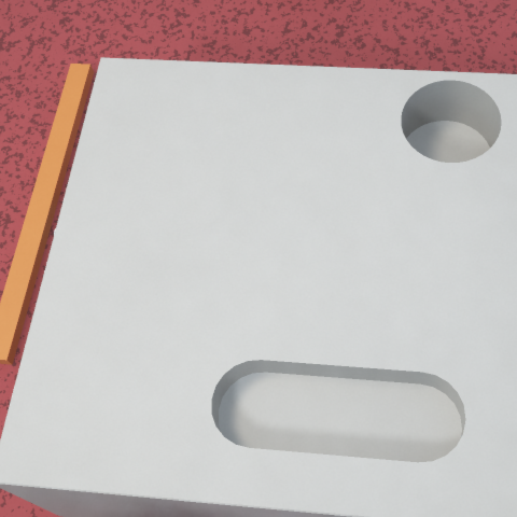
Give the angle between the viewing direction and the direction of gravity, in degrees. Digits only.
27
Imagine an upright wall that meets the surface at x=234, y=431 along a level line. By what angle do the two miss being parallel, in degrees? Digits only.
90
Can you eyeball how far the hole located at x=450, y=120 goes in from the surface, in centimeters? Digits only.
3.1
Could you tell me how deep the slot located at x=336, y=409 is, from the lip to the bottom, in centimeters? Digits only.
1.5
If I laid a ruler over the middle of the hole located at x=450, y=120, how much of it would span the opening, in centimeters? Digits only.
4.3
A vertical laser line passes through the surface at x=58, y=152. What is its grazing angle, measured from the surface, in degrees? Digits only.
89
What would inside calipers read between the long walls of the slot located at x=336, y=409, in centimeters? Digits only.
3.4
